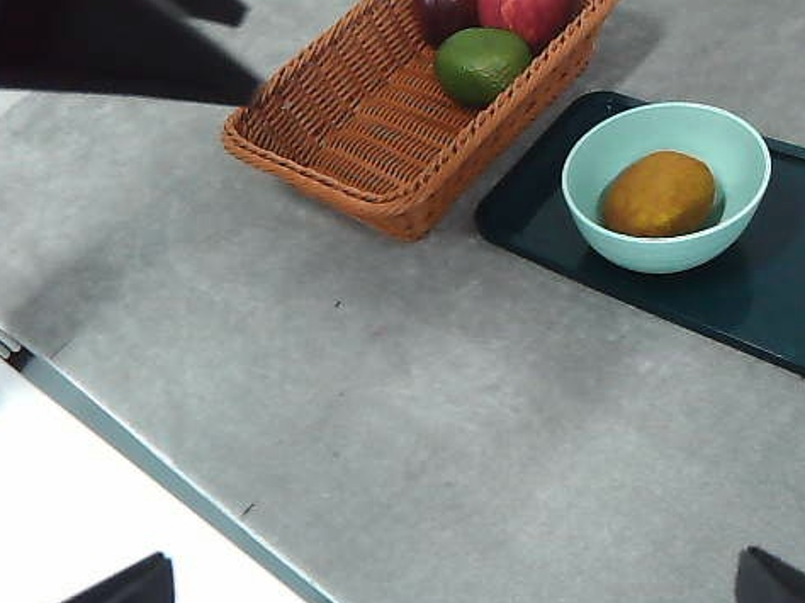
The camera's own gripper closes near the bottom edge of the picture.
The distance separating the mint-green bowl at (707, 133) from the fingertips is 43.9 centimetres.
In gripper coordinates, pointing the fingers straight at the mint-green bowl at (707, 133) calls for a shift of 15.9 centimetres right and 4.8 centimetres up.
